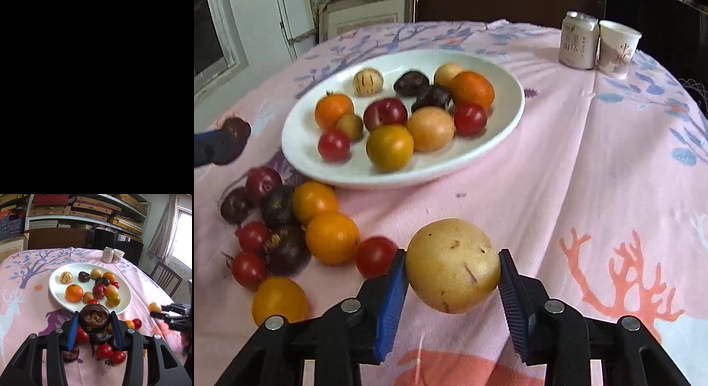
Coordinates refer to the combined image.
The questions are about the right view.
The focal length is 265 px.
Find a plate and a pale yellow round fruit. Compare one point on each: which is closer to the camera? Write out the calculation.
Plate: at (495, 142), depth ≈ 19.4 cm
Pale yellow round fruit: at (452, 264), depth ≈ 10.1 cm
Depths: 10.1 < 19.4
Closer to the camera: pale yellow round fruit
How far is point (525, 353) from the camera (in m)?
0.07
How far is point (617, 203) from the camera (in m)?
0.18
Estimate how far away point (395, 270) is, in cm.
10.1
